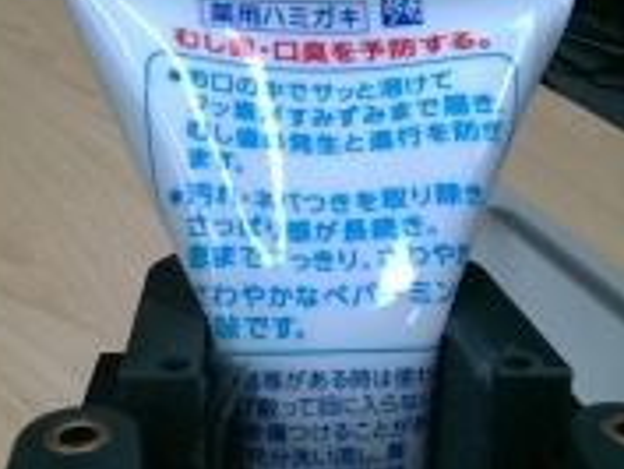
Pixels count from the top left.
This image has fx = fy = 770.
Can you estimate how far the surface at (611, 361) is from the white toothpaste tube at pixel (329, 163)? 7 inches
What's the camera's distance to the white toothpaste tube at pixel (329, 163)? 3 inches
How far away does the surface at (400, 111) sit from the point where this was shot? 3 inches
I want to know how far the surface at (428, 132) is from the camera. 3 inches
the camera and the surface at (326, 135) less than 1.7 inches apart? no
